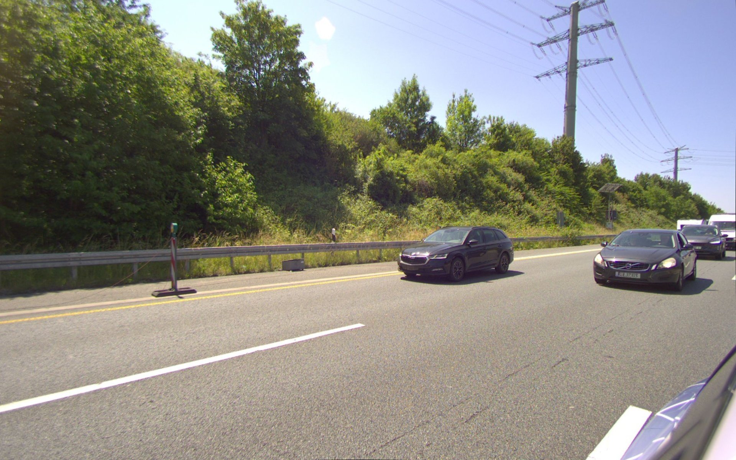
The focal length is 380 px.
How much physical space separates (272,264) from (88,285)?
5.07m

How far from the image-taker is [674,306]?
708 cm

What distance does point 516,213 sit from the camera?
1288 inches

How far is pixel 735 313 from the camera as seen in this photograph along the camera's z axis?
21.4 ft

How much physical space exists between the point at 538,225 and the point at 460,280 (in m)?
24.9

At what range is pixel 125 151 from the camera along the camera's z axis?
14.5 metres

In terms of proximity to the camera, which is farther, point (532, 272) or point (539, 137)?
point (539, 137)

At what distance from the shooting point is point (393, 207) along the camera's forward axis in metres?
22.6

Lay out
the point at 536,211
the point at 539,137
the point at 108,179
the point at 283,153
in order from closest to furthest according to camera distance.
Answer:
the point at 108,179 → the point at 283,153 → the point at 536,211 → the point at 539,137

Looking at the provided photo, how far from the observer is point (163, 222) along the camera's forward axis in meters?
13.0

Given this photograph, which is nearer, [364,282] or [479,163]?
[364,282]

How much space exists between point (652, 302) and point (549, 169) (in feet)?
143

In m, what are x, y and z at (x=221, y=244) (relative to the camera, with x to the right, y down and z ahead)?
(-4.69, 0.60, 12.61)

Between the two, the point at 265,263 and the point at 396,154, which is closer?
the point at 265,263

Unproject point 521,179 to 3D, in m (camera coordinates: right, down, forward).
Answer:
(15.82, -4.41, 37.97)

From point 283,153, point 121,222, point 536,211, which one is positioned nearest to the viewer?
point 121,222

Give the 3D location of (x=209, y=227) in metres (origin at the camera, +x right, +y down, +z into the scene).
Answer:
(-6.01, 0.08, 14.84)

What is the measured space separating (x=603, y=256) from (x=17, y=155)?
52.0ft

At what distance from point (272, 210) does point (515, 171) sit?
31.9 metres

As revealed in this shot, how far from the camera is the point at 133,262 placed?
10.3 meters

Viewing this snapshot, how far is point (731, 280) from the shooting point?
10529 millimetres

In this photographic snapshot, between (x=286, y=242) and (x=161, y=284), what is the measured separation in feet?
22.2

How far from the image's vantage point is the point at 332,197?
2137 cm
